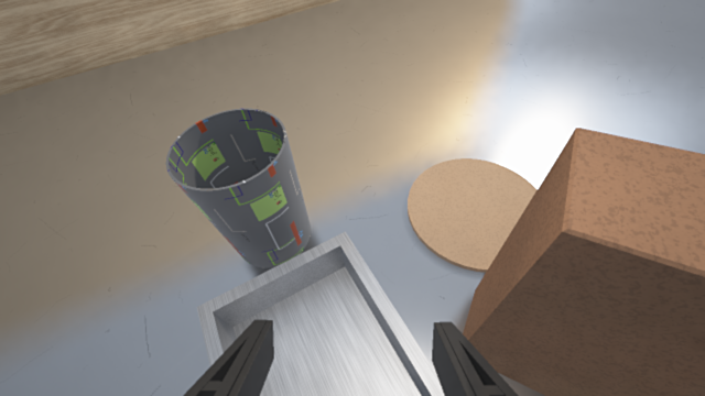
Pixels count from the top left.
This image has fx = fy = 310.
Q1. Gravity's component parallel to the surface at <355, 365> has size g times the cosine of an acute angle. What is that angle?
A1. 90°

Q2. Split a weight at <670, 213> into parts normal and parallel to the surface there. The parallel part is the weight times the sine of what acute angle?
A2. 0°

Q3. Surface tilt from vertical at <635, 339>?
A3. 0°

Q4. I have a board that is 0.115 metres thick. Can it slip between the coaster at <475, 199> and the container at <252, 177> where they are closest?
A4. No

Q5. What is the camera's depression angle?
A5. 52°

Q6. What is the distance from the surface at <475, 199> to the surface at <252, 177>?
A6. 0.158 metres

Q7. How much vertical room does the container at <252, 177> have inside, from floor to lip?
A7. 0.078 metres

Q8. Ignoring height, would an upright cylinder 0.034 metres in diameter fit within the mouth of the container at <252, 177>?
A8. Yes

